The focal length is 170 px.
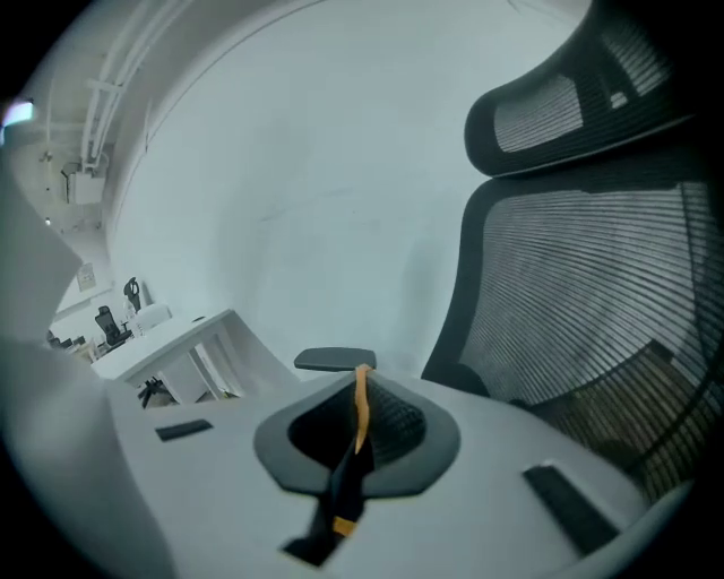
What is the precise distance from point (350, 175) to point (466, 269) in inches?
14.90

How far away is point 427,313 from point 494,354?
11.84 inches

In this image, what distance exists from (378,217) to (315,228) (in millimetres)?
190

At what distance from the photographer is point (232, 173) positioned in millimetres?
476

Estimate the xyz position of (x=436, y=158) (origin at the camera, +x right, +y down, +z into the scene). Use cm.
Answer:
(19.7, -33.1, 36.2)

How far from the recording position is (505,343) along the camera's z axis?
182 millimetres

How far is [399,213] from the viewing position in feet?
1.400

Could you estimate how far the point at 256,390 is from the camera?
756mm

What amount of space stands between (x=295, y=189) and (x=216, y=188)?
0.399 meters

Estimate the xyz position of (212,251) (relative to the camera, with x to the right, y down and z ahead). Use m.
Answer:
(-0.653, -0.149, 0.600)

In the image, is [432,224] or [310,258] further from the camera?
[310,258]

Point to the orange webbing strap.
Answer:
(360, 413)

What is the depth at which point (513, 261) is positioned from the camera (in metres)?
0.191

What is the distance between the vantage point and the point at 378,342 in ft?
1.823

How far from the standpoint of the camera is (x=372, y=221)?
44.7cm

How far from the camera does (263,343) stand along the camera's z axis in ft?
2.234

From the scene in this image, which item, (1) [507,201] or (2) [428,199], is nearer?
(1) [507,201]

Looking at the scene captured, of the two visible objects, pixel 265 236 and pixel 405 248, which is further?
pixel 265 236
